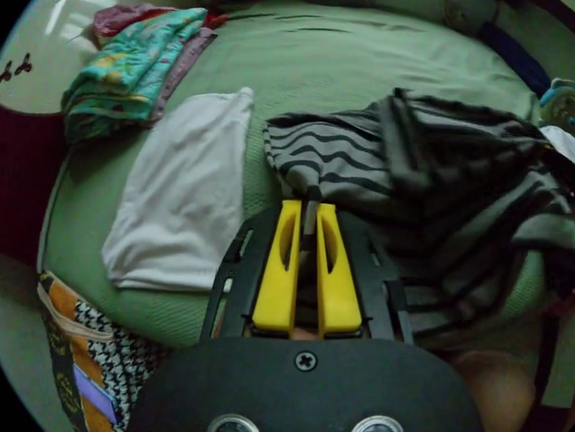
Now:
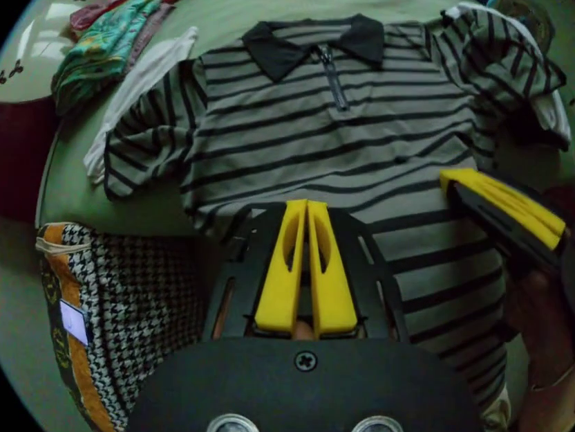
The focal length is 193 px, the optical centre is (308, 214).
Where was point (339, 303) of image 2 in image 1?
moved
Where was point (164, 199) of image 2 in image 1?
hidden
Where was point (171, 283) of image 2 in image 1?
hidden
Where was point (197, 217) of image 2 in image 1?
hidden
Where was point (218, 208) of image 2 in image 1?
hidden
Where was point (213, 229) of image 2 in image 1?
hidden
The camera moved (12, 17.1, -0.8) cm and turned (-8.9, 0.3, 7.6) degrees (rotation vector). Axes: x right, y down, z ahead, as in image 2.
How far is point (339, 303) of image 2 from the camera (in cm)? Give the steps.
Same point in image 1: it moved, so can't triangulate
Depth ≈ 6.8 cm
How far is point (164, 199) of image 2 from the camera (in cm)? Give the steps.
Same point in image 1: hidden, so can't triangulate
Depth ≈ 23.2 cm
